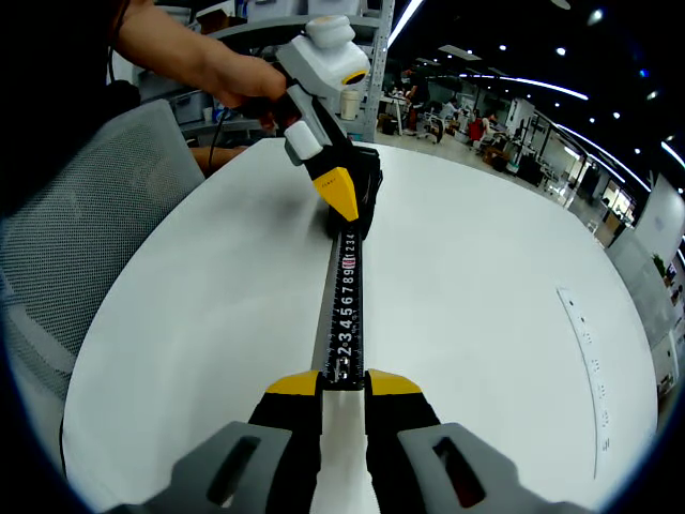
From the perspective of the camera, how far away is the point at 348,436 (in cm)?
11.2

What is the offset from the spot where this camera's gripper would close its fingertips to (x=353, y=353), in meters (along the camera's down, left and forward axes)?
(-0.010, 0.001, 0.002)

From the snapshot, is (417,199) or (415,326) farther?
(417,199)

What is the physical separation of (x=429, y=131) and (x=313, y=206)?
4487 mm

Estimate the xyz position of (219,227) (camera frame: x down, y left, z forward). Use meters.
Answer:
(-0.046, 0.153, 0.235)

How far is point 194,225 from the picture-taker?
0.23 meters

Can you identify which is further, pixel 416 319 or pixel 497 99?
pixel 497 99

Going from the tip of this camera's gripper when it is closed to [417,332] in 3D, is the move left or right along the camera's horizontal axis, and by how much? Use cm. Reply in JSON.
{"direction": "right", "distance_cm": 5.2}

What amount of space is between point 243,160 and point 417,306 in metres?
0.43

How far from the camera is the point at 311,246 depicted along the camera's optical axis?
9.00 inches

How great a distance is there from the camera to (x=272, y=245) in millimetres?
223

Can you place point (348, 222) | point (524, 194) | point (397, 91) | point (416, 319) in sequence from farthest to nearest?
point (397, 91) → point (524, 194) → point (348, 222) → point (416, 319)

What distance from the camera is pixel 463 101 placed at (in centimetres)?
384.7

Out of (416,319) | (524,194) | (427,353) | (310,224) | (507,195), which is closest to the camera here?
(427,353)

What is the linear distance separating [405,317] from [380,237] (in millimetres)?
104

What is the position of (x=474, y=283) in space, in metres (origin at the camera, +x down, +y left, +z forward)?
(0.019, -0.137, 0.218)

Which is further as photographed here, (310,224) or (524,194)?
(524,194)

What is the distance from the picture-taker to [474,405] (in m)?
0.13

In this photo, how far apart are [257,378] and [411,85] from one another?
5041 millimetres

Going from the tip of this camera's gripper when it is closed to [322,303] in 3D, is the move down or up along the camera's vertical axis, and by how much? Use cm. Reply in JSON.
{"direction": "up", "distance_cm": 3.1}

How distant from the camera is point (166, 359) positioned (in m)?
0.12

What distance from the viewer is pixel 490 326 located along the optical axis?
0.18 meters

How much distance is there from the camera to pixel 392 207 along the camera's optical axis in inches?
11.94

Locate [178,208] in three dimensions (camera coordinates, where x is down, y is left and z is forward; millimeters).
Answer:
(-86, 256, 260)

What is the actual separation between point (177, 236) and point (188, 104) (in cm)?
152.3

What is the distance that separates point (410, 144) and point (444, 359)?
151.79 inches

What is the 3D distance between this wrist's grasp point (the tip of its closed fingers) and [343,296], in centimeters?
5.4
